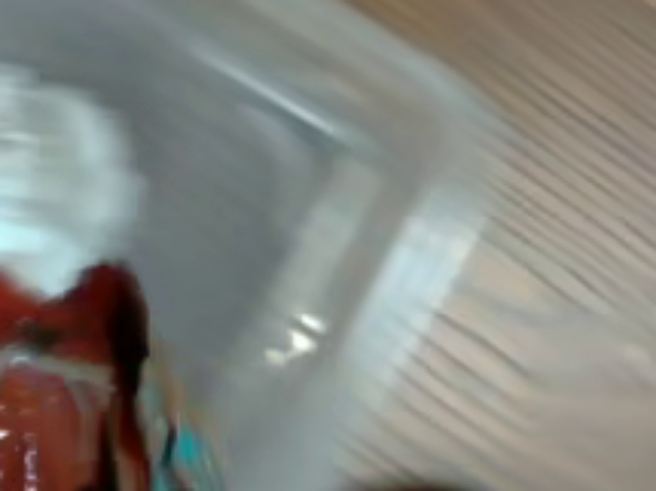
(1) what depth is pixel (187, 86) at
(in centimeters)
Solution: 31 cm
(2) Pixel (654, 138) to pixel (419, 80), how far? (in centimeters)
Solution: 7 cm
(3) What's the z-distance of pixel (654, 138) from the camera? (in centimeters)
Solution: 32 cm
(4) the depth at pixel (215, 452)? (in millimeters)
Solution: 313 mm
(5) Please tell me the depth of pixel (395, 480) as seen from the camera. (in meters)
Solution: 0.32 m
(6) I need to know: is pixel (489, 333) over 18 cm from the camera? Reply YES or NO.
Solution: YES
